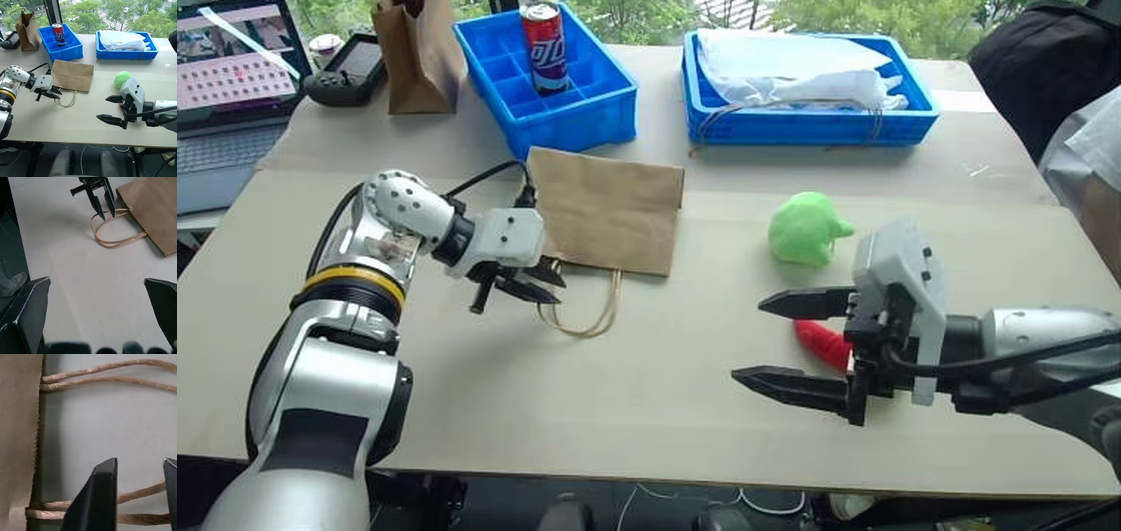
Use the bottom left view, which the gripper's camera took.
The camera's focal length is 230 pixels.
Prompt: What's the camera's distance to the spot at (52, 472)?
Response: Approx. 0.130 metres

Prompt: Can you measure the spot at (17, 359) to the spot at (11, 354)?
Response: Approx. 0.005 metres

Prompt: How far away from the viewer does the spot at (11, 354) sit?
Response: Approx. 0.151 metres

Prompt: What's the distance between the spot at (173, 354) and the spot at (33, 406)?
Response: Approx. 0.089 metres

Prompt: distance from camera to the spot at (33, 406)?
Response: Approx. 0.142 metres

